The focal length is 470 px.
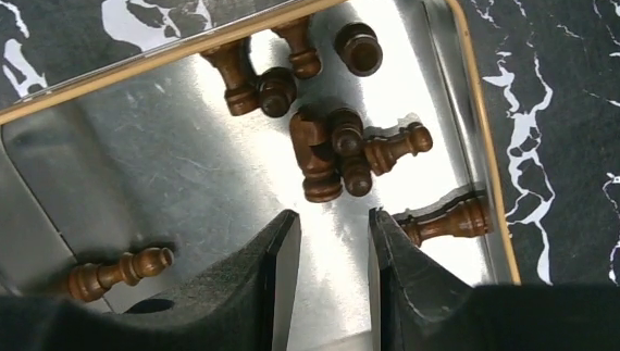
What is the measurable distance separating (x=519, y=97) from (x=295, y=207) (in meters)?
0.111

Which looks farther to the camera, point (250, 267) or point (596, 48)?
point (596, 48)

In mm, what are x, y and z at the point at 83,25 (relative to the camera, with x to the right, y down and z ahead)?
(-87, -58, 189)

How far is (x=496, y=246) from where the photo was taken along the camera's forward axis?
21.0 cm

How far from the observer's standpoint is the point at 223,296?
82 mm

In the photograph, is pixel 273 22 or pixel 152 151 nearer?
pixel 273 22

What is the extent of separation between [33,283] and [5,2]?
10.8 cm

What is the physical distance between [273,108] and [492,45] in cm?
9.6

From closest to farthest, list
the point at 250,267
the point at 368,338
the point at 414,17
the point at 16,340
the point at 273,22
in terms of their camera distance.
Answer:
the point at 16,340, the point at 250,267, the point at 273,22, the point at 414,17, the point at 368,338

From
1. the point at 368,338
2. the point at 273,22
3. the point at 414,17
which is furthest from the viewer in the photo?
the point at 368,338

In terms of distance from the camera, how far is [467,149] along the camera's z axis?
20.3 centimetres

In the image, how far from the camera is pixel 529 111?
0.201m

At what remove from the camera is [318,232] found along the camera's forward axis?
222mm

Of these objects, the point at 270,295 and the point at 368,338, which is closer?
the point at 270,295

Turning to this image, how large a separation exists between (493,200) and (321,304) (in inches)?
4.43

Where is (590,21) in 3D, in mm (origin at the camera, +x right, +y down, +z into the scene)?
(118, -65, 186)

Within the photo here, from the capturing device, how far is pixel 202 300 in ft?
0.263

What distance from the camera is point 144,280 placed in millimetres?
232

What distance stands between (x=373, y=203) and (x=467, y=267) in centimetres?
6.1

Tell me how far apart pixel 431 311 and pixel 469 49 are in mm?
94

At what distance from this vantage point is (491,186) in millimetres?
158

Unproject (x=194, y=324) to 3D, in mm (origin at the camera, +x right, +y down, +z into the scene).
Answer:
(-15, 19, 62)

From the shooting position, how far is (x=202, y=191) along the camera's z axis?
0.213 meters
